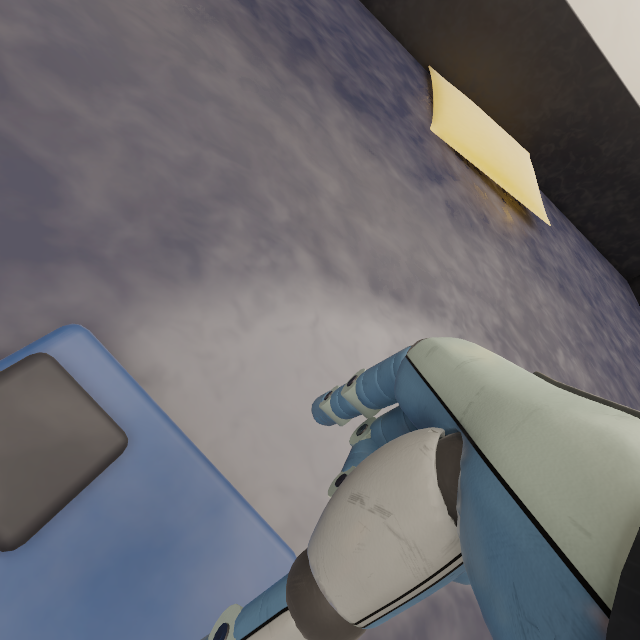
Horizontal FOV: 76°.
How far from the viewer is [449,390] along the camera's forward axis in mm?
86

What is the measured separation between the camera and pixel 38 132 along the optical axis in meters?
0.255

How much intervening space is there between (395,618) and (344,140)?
0.491 metres

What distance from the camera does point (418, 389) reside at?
0.316ft

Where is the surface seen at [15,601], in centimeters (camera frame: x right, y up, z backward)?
(-9.0, -8.3, -12.2)

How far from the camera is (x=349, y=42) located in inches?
28.10

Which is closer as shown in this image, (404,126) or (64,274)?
(64,274)

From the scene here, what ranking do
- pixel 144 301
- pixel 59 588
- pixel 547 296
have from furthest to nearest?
pixel 547 296
pixel 144 301
pixel 59 588

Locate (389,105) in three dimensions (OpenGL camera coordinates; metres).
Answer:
(0.117, 0.361, -0.692)

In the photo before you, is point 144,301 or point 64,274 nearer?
point 64,274

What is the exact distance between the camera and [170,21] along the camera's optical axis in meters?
0.401

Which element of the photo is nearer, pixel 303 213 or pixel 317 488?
pixel 317 488

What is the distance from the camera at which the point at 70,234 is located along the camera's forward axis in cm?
23.7

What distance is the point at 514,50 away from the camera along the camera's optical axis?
36.27 inches

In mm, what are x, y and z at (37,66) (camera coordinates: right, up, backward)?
(-191, 171, -278)

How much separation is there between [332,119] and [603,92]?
828mm

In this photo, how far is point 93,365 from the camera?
0.535 ft

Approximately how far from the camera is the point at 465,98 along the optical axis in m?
0.936

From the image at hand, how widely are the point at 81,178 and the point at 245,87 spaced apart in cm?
24.3

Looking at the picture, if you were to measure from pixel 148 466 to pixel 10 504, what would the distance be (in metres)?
0.044

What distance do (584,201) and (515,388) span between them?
1.365 meters

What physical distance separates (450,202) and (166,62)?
455mm

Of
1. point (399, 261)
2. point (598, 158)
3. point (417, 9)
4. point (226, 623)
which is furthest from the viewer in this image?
point (598, 158)
